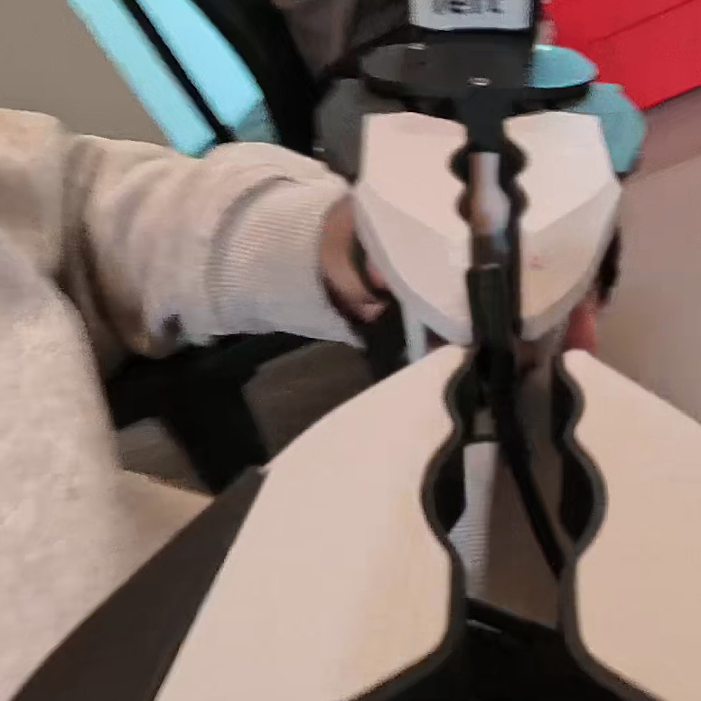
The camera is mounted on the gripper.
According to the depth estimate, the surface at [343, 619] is 8 cm from the camera.
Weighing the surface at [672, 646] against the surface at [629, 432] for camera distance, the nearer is the surface at [672, 646].
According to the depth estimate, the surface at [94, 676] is 7 cm from the camera.
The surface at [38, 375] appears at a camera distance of 30 cm.
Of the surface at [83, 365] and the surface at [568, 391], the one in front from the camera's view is the surface at [568, 391].
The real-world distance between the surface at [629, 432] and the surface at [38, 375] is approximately 25 cm.
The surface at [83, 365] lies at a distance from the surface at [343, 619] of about 26 cm.
